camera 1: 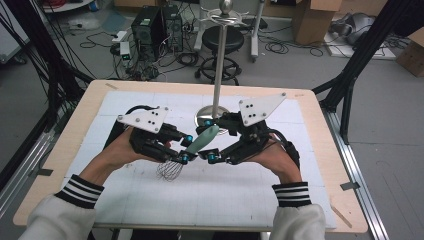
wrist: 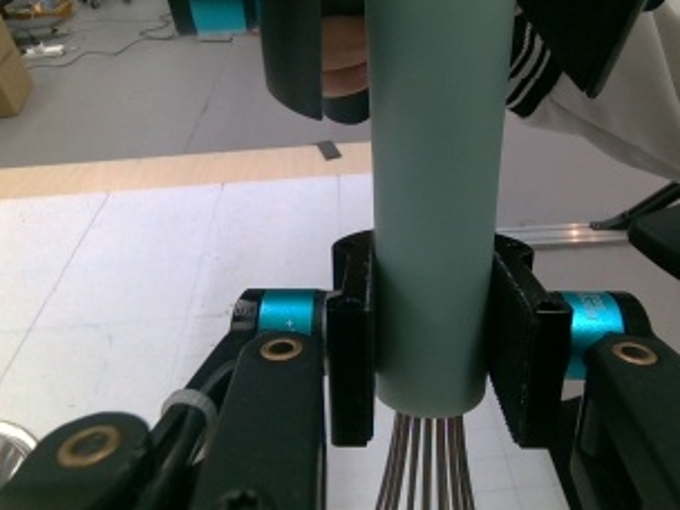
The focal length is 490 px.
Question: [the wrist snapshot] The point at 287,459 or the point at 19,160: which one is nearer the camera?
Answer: point at 287,459

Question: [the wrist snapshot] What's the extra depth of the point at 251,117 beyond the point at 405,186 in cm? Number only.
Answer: 205.7

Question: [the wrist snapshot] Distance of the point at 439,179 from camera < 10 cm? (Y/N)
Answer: Y

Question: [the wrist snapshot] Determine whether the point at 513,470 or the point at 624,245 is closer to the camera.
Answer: point at 513,470

